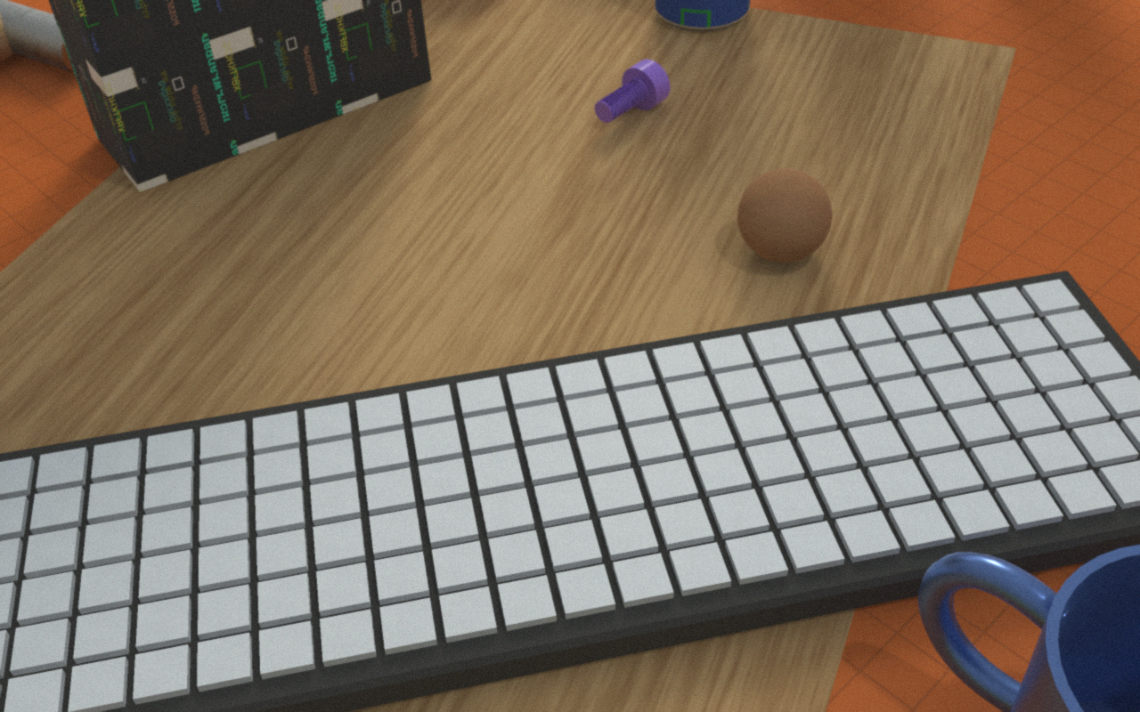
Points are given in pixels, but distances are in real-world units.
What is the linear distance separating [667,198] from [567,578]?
0.760 ft

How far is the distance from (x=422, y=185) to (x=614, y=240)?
102 mm

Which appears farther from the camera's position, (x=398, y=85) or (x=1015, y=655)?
(x=398, y=85)

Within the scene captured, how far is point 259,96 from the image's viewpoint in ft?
1.98

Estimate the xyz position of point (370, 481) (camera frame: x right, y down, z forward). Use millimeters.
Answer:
(-70, 44, 433)

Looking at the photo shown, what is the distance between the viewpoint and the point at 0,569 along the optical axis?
1.350ft

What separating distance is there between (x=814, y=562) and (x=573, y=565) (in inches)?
3.07

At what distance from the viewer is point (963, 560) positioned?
34.2 centimetres

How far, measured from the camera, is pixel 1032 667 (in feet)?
1.05

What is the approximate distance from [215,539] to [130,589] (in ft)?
0.10

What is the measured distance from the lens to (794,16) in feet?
2.28

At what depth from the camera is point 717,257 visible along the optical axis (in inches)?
21.35

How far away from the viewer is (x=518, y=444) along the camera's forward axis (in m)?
0.45

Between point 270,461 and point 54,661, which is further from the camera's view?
point 270,461

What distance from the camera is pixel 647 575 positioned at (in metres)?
0.40

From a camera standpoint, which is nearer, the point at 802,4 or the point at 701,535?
the point at 701,535

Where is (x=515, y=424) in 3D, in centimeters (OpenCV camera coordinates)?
(-2.0, 2.5, 45.4)
